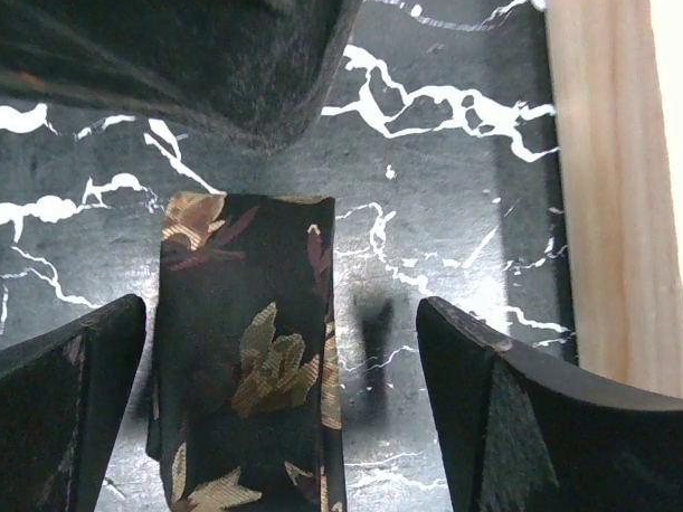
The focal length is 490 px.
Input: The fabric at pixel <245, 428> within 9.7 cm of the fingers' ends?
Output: Yep.
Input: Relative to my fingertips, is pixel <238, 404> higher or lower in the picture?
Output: Lower.
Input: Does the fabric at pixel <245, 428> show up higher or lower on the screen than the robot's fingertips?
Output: Lower.
